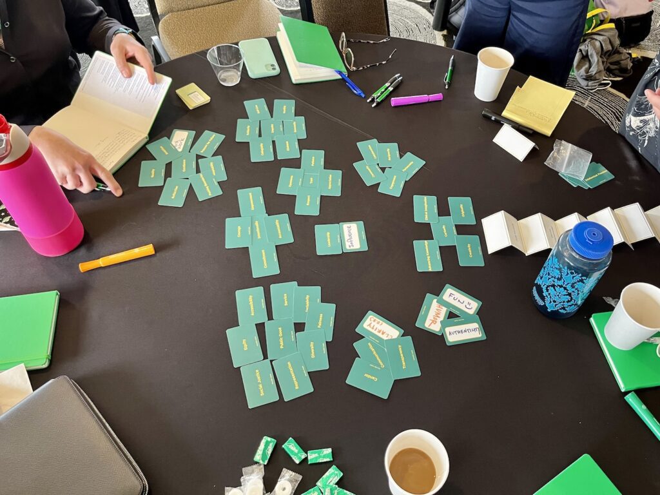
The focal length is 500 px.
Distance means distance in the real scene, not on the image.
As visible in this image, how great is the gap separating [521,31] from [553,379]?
50.5 inches

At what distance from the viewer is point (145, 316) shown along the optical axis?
0.99 metres

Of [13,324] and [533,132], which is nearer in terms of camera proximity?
[13,324]

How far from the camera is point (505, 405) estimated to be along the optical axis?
2.93ft

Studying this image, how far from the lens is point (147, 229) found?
3.68 feet

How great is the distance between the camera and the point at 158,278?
105 cm

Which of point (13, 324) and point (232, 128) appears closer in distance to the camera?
point (13, 324)

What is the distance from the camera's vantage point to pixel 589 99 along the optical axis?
8.43ft

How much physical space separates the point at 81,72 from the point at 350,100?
6.22 feet

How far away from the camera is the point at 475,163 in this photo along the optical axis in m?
1.25

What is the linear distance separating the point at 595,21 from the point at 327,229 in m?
2.31

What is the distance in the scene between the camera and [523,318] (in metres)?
1.00

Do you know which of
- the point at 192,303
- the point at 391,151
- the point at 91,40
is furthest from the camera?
the point at 91,40

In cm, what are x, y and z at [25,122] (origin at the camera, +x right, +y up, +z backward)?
(-95, 39, -157)

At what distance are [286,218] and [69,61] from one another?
3.60 ft

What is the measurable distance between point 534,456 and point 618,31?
2762mm

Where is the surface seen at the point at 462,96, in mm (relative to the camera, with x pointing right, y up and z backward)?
(369, 421, -1397)

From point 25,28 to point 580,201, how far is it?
1.59 metres

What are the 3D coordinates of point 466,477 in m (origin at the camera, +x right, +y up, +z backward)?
(0.22, -0.38, -0.82)

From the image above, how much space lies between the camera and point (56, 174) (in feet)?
3.75

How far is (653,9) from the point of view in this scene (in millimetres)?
3045

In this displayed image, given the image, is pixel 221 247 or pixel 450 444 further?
pixel 221 247

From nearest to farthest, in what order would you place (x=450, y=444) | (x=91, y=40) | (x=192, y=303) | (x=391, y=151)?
1. (x=450, y=444)
2. (x=192, y=303)
3. (x=391, y=151)
4. (x=91, y=40)
